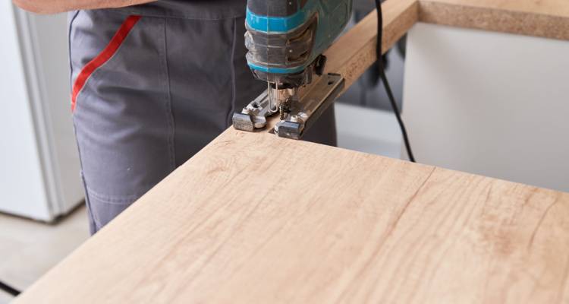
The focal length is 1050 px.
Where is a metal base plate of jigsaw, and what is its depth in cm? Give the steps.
Position in the image: (296, 109)
Edges: (236, 128), (343, 88)
Apparent size = √((343 - 236)² + (128 - 88)²) = 114 px
Real size ≈ 13.3 cm
Depth = focal length × real size / apparent size = 1050 × 13.3 / 114 = 122.5 cm
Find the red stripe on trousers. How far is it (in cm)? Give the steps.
Position in the image: (102, 57)
Edges: (71, 110), (136, 15)
Apparent size = √((136 - 71)² + (110 - 15)²) = 115 px
Real size ≈ 14.9 cm
Depth = focal length × real size / apparent size = 1050 × 14.9 / 115 = 136.0 cm
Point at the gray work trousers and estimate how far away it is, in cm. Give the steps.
Position in the image: (153, 97)
Edges: (80, 150), (244, 31)
Apparent size = √((244 - 80)² + (150 - 31)²) = 203 px
Real size ≈ 26.5 cm
Depth = focal length × real size / apparent size = 1050 × 26.5 / 203 = 137.1 cm
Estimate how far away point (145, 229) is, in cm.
103.4
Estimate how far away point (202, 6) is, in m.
1.320
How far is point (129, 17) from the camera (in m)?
1.342
